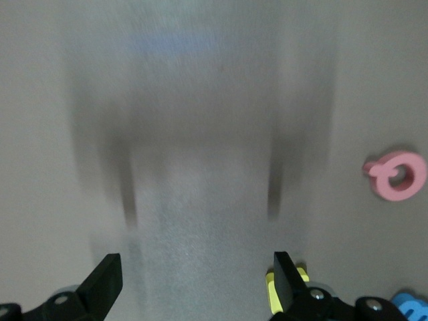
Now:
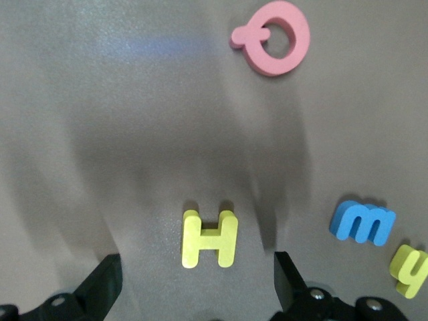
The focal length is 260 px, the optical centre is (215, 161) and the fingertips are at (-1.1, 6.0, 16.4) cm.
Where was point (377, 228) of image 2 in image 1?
out of view
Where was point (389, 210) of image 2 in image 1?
out of view
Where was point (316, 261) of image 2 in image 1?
out of view
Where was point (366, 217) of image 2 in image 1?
[417, 311]
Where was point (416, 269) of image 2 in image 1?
out of view
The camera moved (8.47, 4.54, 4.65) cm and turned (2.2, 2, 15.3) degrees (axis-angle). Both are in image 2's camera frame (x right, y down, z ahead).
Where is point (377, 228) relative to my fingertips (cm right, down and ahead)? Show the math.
Same point in image 1: out of view, so can't triangulate
Estimated depth: about 15.8 cm
Right of the camera: about 10.0 cm
Down from the camera: about 4.1 cm
Offset = (right, down, depth) - fingertips = (10.0, 4.1, 15.8) - (-1.1, 6.0, 16.4) = (11.1, -1.9, -0.6) cm
Between the fingers? no
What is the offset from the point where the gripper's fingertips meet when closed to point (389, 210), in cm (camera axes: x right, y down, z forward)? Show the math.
Same point in image 1: out of view, so can't triangulate
Estimated depth: about 15.8 cm
Right of the camera = (x - centre x) * depth / focal length = (389 - 215) * 15.8 / 260 = 10.6 cm
Down from the camera = (y - centre y) * depth / focal length = (210 - 161) * 15.8 / 260 = 3.0 cm
Offset = (right, down, depth) - fingertips = (10.6, 3.0, 15.8) - (-1.1, 6.0, 16.4) = (11.7, -3.0, -0.6) cm
Between the fingers? no
